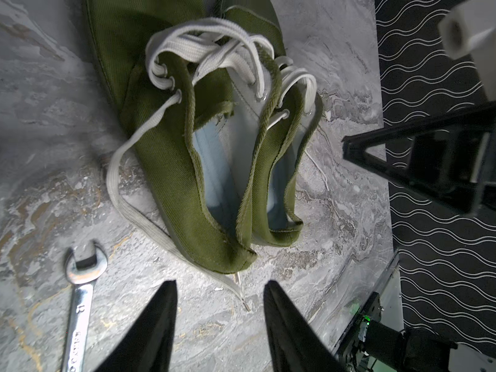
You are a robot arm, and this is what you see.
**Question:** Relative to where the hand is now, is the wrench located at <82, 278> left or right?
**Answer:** left

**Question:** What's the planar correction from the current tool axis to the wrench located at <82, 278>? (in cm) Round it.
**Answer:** left 10cm, then down 4cm

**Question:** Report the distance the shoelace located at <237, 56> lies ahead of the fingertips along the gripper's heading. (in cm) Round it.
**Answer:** about 9cm

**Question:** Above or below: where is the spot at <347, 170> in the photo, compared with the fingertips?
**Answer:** above

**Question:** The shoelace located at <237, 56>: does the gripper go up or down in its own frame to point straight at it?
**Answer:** up

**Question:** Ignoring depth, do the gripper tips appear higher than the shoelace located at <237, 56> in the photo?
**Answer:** no

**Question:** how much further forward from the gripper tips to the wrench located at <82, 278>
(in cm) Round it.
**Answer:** about 4cm

